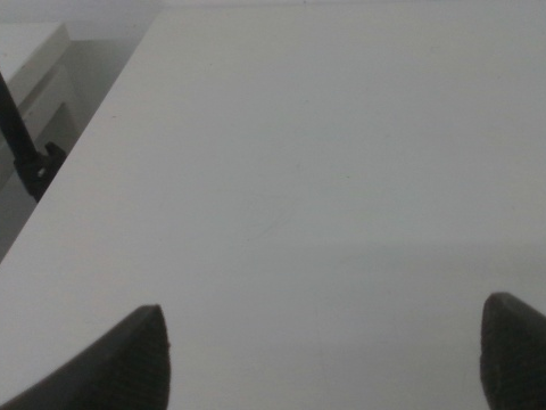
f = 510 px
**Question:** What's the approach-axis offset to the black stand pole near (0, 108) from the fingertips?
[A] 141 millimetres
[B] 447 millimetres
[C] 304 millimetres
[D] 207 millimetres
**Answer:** [C] 304 millimetres

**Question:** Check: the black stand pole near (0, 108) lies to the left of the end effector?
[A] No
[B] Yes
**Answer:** [B] Yes

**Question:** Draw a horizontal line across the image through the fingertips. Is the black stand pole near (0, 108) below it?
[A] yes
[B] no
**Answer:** [B] no

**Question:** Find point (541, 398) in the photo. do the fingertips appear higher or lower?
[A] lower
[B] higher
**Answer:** [B] higher

